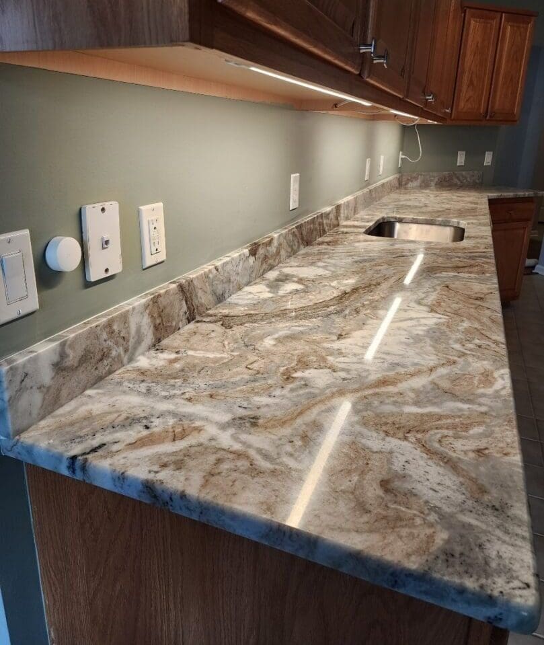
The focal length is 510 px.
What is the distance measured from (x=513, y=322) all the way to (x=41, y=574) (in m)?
3.36

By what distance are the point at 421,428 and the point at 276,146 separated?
3.28 feet

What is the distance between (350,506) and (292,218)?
4.04 ft

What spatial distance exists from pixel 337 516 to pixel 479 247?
1468 millimetres

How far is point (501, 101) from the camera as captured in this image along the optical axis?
133 inches

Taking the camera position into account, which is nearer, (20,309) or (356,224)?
(20,309)

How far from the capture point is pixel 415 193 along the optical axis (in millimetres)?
3334

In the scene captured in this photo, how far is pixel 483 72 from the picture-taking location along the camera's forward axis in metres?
3.27

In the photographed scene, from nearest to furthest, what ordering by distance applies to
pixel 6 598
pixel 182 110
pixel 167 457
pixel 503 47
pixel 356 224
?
pixel 167 457 → pixel 6 598 → pixel 182 110 → pixel 356 224 → pixel 503 47

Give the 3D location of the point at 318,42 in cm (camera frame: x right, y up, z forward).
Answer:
(6, 33, 61)

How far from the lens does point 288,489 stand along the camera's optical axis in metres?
0.53

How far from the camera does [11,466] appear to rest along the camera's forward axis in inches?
26.5

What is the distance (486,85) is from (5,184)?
3.48 metres

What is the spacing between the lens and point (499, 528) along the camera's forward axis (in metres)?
0.48

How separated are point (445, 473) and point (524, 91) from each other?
5041 mm

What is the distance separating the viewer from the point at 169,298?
0.92m

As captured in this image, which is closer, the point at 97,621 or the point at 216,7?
the point at 216,7

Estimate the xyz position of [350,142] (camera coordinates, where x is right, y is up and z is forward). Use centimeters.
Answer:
(35, 81, 228)

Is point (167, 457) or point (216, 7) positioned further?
point (167, 457)

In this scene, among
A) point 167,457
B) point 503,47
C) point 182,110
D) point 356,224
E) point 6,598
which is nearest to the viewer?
point 167,457

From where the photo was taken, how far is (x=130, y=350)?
0.82 meters

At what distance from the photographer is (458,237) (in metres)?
2.36

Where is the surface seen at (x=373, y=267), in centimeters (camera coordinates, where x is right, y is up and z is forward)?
(29, 16, 146)
